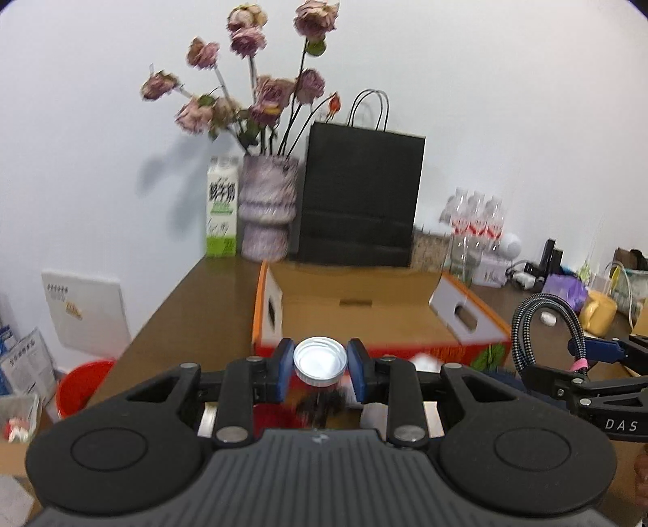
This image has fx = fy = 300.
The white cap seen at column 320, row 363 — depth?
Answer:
It's roughly 143 mm from the lens.
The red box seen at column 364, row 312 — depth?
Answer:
It's roughly 513 mm from the lens.
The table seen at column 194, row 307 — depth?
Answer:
It's roughly 467 mm from the lens.
